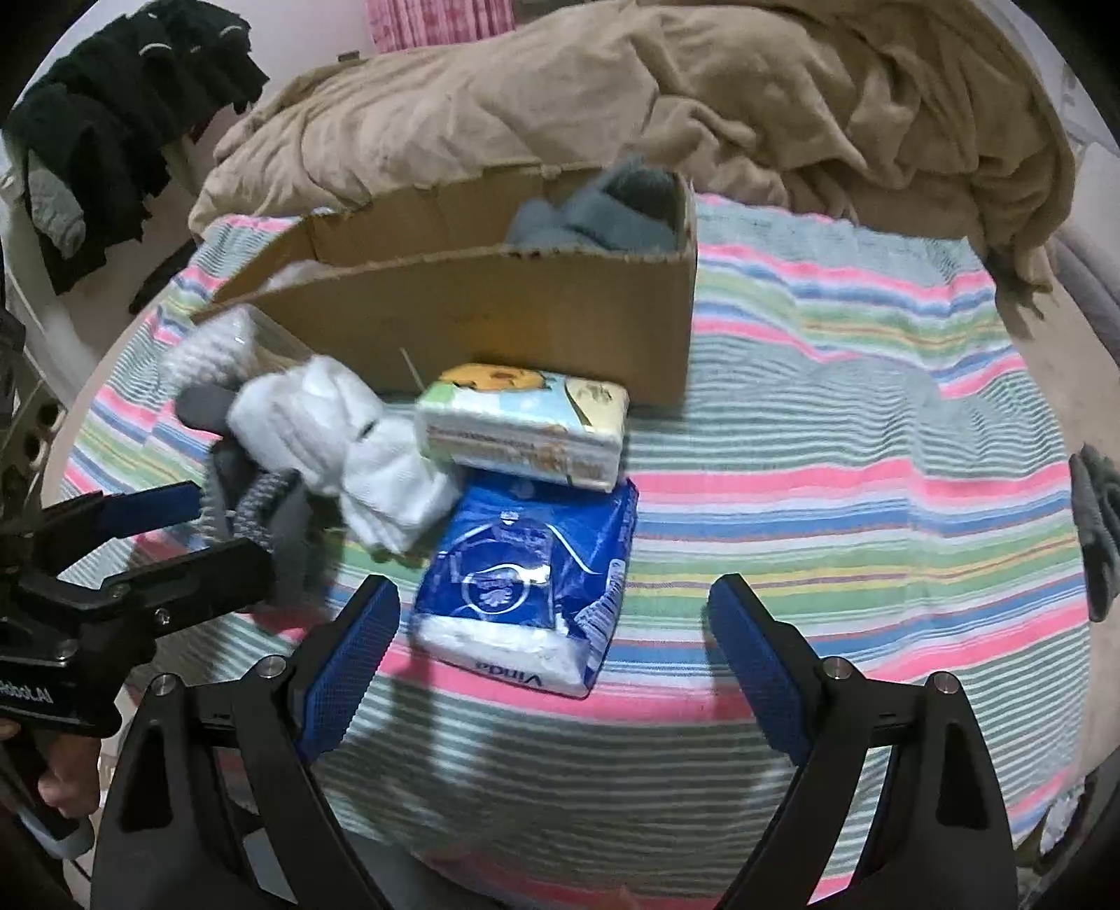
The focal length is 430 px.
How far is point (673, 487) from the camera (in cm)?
15.4
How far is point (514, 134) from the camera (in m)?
0.301
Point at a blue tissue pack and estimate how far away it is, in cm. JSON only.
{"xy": [531, 568], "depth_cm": 12.1}
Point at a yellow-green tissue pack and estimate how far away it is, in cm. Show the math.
Position in the image: (526, 427)
Opposite edges: (417, 405), (623, 440)
Apparent size = √((623 − 417)² + (440 − 405)²) = 209 px
Physical size ≈ 6.3 cm
Depth = focal length × physical size / apparent size = 430 × 6.3 / 209 = 13.0 cm
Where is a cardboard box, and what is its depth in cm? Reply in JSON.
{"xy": [531, 300], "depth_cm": 13.4}
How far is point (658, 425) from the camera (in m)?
0.169
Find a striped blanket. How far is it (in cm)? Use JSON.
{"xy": [874, 456], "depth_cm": 14.3}
